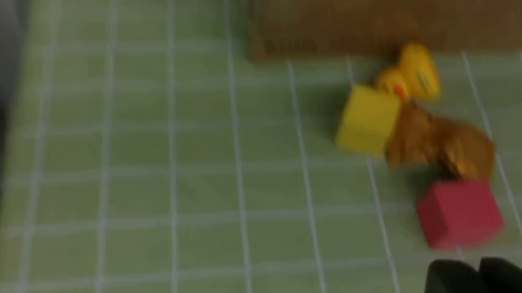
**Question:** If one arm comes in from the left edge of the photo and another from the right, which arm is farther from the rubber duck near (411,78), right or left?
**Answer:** left

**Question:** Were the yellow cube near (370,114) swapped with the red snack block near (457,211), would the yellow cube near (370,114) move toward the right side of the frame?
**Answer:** yes

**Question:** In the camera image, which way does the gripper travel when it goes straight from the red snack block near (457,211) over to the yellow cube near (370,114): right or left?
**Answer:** left

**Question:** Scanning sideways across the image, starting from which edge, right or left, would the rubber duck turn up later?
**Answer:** left

